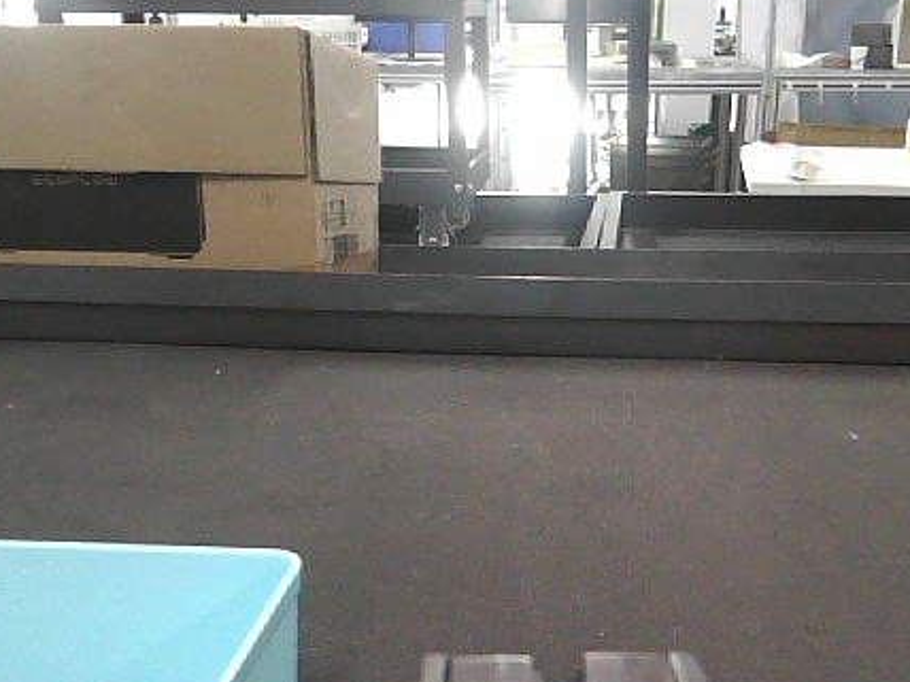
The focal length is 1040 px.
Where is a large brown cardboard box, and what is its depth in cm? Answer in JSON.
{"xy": [39, 145], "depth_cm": 97.8}
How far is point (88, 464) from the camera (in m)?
0.780
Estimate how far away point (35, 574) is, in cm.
47.8
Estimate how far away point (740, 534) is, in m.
0.692
